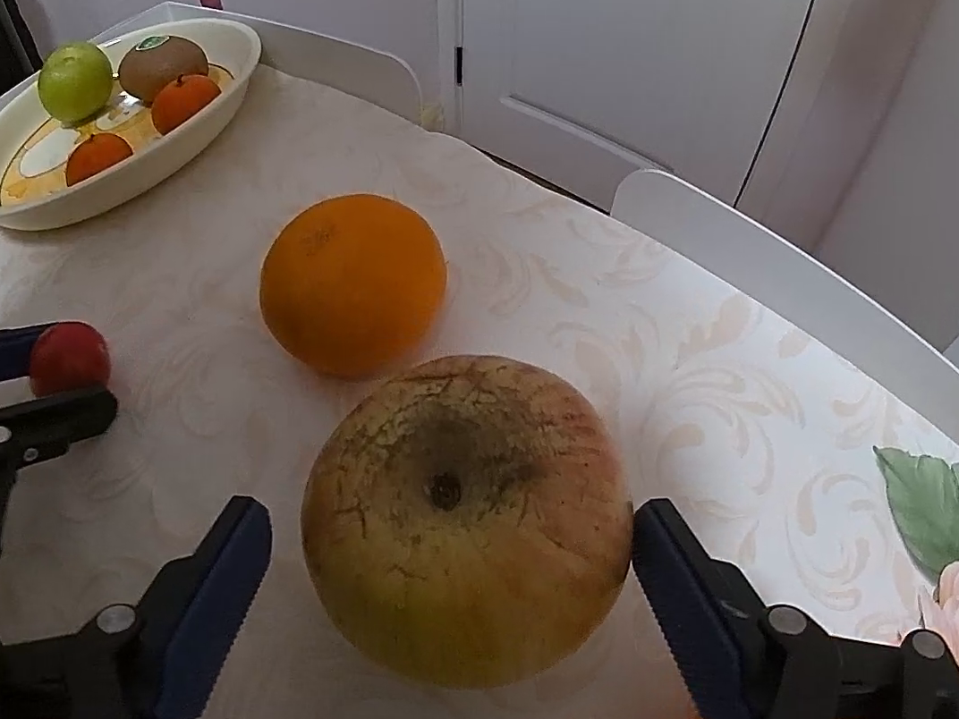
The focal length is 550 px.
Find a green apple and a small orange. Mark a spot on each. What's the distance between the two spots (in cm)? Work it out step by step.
Green apple: pixel (75, 80), depth ≈ 24.2 cm
Small orange: pixel (353, 279), depth ≈ 14.6 cm
Gap across the image ≈ 24.7 cm
Depth gap = 24.2 - 14.6 = 9.6 cm
Straight-line distance = sqrt(gap across the image^2 + depth gap^2) = sqrt(24.7^2 + 9.6^2) = 26.5 cm
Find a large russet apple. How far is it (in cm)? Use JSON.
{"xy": [468, 525], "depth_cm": 9.1}
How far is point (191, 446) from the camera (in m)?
0.161
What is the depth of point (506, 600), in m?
0.086
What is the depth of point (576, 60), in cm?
103.3
